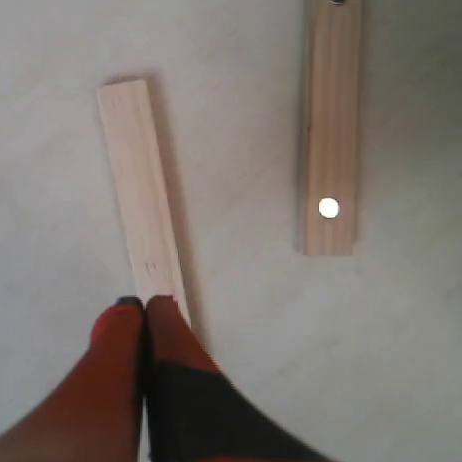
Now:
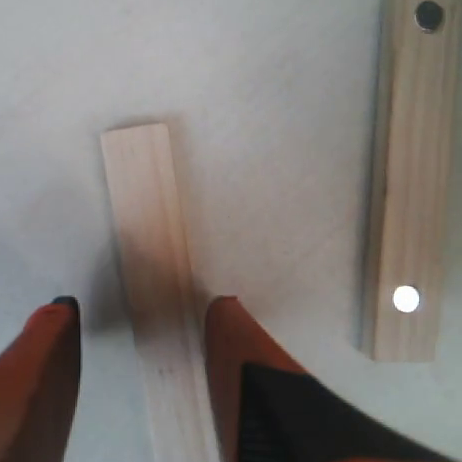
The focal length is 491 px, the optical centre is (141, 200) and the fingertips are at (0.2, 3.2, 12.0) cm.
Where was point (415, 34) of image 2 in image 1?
[328, 7]
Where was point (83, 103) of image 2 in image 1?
[83, 65]
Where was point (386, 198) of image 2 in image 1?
[310, 134]
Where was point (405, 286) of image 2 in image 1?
[327, 198]
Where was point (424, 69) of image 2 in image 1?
[335, 34]
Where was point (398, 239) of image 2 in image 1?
[321, 163]
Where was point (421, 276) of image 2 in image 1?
[339, 190]
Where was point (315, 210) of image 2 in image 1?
[259, 144]
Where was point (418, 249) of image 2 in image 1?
[336, 170]
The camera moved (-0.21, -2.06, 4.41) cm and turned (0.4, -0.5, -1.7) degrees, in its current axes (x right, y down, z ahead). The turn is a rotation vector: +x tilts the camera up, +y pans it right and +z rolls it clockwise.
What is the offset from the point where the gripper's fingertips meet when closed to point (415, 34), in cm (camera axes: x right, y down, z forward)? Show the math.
Same point in image 1: (328, 7)
Lens distortion: small
With the camera's turn undone = (328, 7) rotated by (-0.4, 0.5, 1.7) degrees = (338, 16)
Shift in x = 338 - 415 = -77 px
Pixels from centre = 338 - 141 = 197 px
Depth = (focal length * move right - pixels from centre * move ahead) / shift = (491 * (-0.21) - 197 * 4.41) / (-77) = (-103.11 - 868.77) / (-77) = -971.88 / (-77) = 12.6 cm
Right of the camera = (x - centre x) * depth / focal length = (415 - 141) * 12.6 / 491 = 7.0 cm
Down from the camera = (y - centre y) * depth / focal length = (34 - 200) * 12.6 / 491 = -4.3 cm
Offset = (right, down, depth) - fingertips = (7.0, -4.3, 12.6) - (0.2, 3.2, 12.0) = (6.8, -7.5, 0.6) cm
Would the fingertips close on that exact spot? no
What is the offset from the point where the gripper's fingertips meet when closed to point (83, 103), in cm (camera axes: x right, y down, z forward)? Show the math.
Same point in image 1: (83, 65)
Lens distortion: small
With the camera's turn undone = (83, 65) rotated by (-0.4, 0.5, 1.7) degrees = (91, 67)
Shift in y = 67 - 103 = -36 px
Pixels from centre = 67 - 200 = -133 px
Depth = (focal length * move down - pixels from centre * move ahead) / shift = (491 * (-2.06) - (-133) * 4.41) / (-36) = (-1011.46 - (-586.53)) / (-36) = -424.93 / (-36) = 11.8 cm
Right of the camera = (x - centre x) * depth / focal length = (83 - 141) * 11.8 / 491 = -1.4 cm
Down from the camera = (y - centre y) * depth / focal length = (103 - 200) * 11.8 / 491 = -2.3 cm
Offset = (right, down, depth) - fingertips = (-1.4, -2.3, 11.8) - (0.2, 3.2, 12.0) = (-1.6, -5.5, -0.2) cm
Would the fingertips close on that exact spot? no
